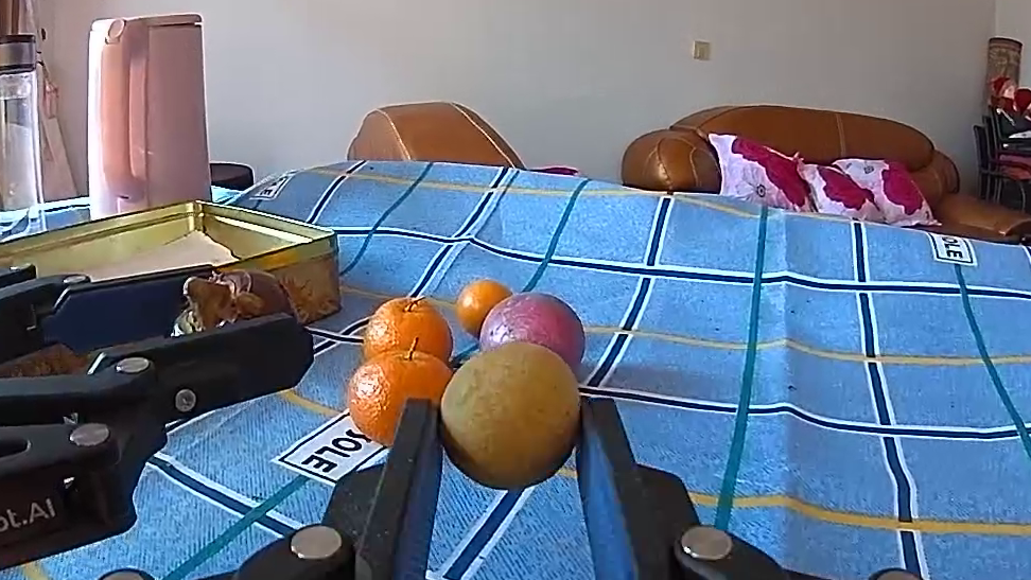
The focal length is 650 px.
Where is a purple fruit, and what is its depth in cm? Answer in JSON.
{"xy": [527, 316], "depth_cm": 30.9}
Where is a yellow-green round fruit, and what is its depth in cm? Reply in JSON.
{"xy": [509, 402], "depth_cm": 10.9}
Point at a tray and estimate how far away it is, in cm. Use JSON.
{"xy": [103, 249], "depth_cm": 45.0}
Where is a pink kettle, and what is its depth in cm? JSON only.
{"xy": [144, 63], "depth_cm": 52.0}
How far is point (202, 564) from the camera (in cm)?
18.1
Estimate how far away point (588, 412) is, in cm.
11.2
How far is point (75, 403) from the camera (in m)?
0.100
